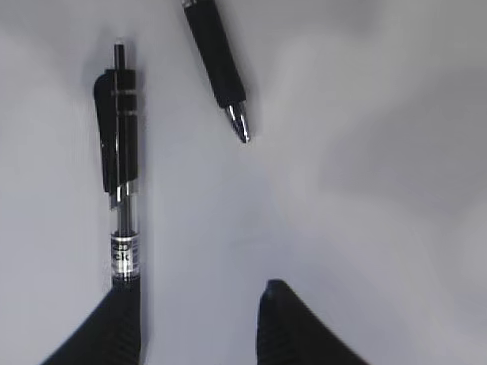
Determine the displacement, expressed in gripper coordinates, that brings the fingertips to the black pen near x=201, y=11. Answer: 0.4 centimetres to the right, 5.9 centimetres up and 8.8 centimetres forward.
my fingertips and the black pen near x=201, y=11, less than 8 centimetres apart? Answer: No.
